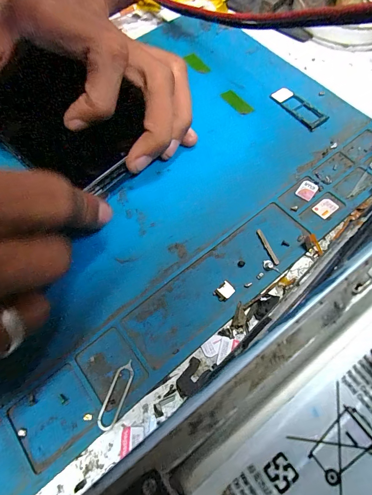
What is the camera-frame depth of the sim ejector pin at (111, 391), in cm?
11.3
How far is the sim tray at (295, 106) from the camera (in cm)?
18.0
